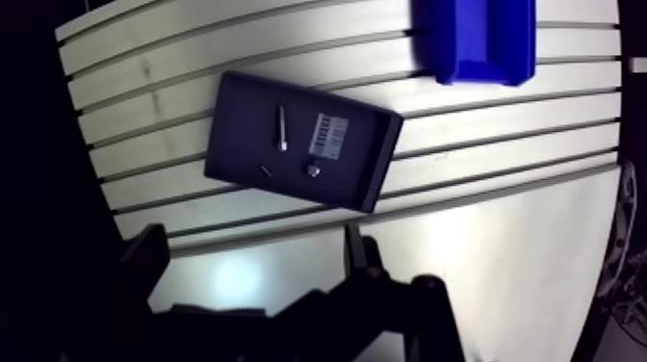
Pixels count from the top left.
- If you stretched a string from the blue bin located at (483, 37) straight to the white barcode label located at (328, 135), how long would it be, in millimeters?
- 232 millimeters
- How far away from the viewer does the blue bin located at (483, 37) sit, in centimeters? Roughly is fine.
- 40 centimeters
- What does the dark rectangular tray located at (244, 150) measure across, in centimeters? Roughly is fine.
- 13 centimeters
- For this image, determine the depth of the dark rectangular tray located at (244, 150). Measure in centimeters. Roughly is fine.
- 44 centimeters
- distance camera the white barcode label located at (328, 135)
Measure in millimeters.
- 433 millimeters
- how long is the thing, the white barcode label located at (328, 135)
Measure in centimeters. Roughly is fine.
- 5 centimeters
